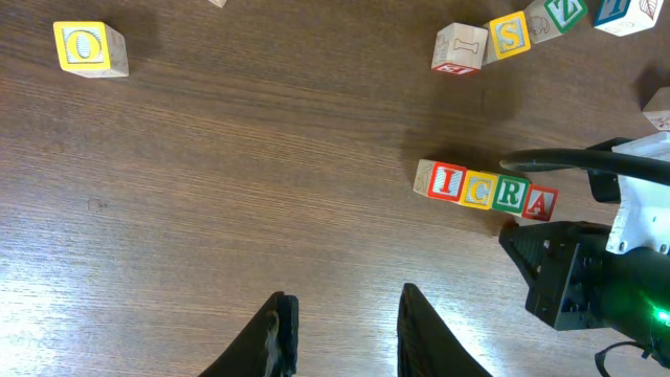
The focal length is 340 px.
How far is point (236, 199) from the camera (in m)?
0.283
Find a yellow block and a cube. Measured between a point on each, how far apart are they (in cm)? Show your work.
Yellow block: at (479, 184), depth ≈ 28.3 cm
Cube: at (438, 181), depth ≈ 27.7 cm
Gap in the image plane ≈ 3.7 cm
Depth gap = 28.3 − 27.7 = 0.6 cm
Straight-line distance = √(gap in the image plane² + depth gap²) = √(3.7² + 0.6²) = 3.7 cm
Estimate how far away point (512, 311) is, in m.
0.344
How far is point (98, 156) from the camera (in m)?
0.261
